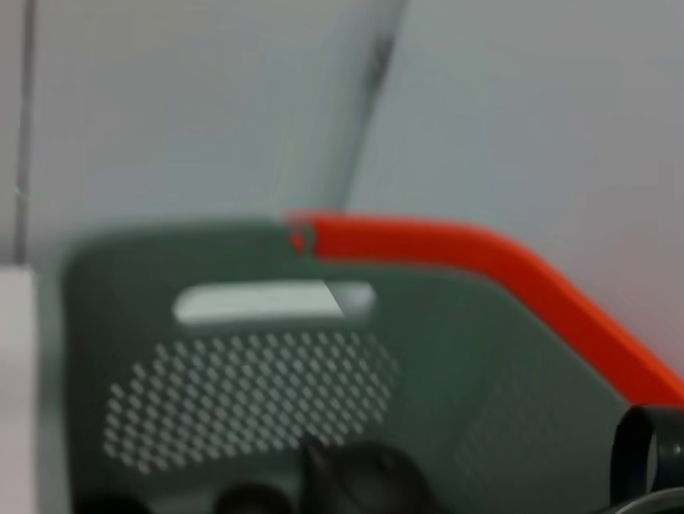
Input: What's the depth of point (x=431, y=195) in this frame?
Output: 57.3 cm or so.
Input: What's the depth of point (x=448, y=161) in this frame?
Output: 55.1 cm or so.
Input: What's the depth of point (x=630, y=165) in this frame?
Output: 40.4 cm or so.
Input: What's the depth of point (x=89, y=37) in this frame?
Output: 54.1 cm or so.
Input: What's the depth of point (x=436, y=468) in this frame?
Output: 46.3 cm or so.
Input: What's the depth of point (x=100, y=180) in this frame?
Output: 60.6 cm or so.
